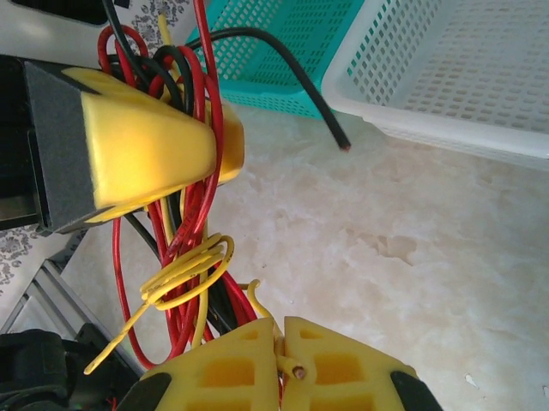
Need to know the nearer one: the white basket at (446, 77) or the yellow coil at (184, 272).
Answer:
The yellow coil.
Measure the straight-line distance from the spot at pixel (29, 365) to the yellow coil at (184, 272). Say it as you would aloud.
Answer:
Three hundred fifty millimetres.
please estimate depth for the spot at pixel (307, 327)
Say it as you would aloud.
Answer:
Eighty-three millimetres.
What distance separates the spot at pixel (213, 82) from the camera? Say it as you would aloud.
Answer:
One hundred nine millimetres.
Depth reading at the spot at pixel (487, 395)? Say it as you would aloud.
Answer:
Two hundred sixty-six millimetres.
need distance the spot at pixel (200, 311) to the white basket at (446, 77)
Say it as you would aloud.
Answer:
Three hundred ninety-one millimetres.
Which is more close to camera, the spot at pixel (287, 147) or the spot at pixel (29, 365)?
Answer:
The spot at pixel (29, 365).
